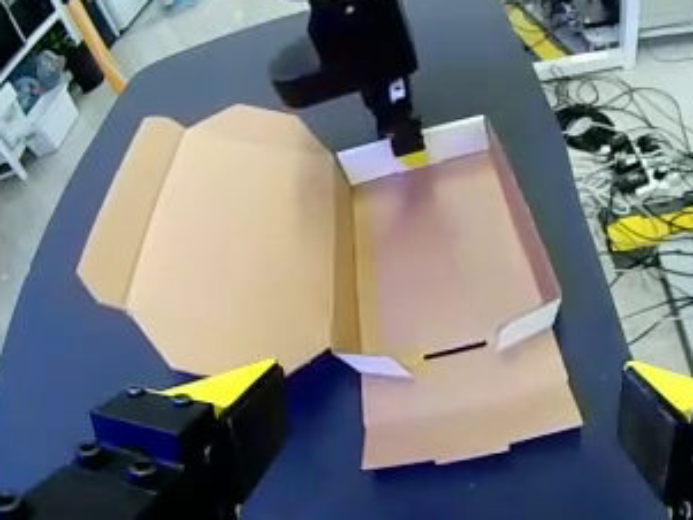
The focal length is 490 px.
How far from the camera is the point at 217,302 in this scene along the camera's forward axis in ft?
1.042

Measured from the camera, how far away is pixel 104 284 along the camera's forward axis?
0.979ft

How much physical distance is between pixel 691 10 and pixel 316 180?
5.895ft

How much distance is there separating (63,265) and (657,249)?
1.186 metres

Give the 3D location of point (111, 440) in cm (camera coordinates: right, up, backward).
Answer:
(-4.6, -3.5, -8.0)

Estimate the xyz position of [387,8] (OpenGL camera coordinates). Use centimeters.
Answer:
(2.2, 16.6, -29.1)

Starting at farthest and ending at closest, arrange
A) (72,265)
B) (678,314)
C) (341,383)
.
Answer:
(678,314) > (72,265) > (341,383)

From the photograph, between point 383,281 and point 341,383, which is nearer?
point 341,383

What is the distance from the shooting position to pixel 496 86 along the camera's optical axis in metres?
0.476

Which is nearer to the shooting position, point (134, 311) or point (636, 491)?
point (636, 491)

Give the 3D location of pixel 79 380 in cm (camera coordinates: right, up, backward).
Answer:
(-28.0, -13.0, -43.8)

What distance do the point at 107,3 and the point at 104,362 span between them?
13.271 ft

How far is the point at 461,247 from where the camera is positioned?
376 mm

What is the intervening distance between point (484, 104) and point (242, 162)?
250 millimetres

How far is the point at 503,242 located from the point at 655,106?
4.602ft

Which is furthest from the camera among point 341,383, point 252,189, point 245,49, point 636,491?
point 245,49

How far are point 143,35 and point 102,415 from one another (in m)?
3.977

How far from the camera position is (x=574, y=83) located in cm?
150.8

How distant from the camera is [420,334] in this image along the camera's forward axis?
0.347 meters

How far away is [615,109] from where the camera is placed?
1.382m

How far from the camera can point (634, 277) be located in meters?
1.013

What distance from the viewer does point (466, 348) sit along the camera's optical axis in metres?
0.329

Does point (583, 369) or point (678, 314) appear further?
point (678, 314)
